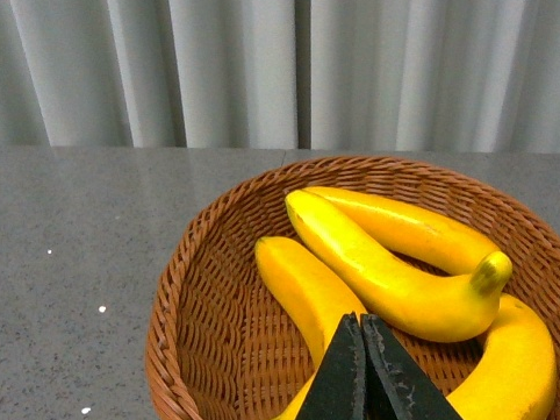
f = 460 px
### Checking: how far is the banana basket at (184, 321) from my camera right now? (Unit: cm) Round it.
26 cm

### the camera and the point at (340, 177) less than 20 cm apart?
no

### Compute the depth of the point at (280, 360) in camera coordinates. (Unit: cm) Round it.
29 cm

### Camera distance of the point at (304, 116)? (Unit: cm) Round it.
65 cm

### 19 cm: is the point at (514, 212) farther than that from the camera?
yes

